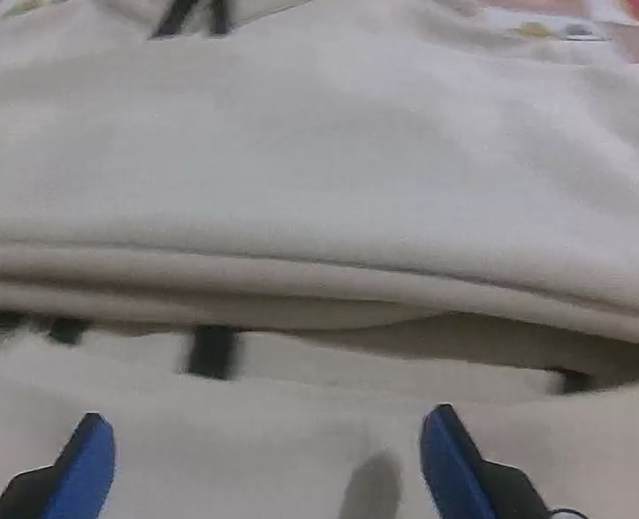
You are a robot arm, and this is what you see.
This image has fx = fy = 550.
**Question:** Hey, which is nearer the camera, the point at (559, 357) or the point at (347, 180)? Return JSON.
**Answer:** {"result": "point at (559, 357)"}

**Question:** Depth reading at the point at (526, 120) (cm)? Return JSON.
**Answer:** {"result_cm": 21.7}

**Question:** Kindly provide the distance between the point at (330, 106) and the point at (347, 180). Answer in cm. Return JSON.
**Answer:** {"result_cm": 5.5}

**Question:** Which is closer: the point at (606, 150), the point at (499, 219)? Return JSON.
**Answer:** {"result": "point at (499, 219)"}

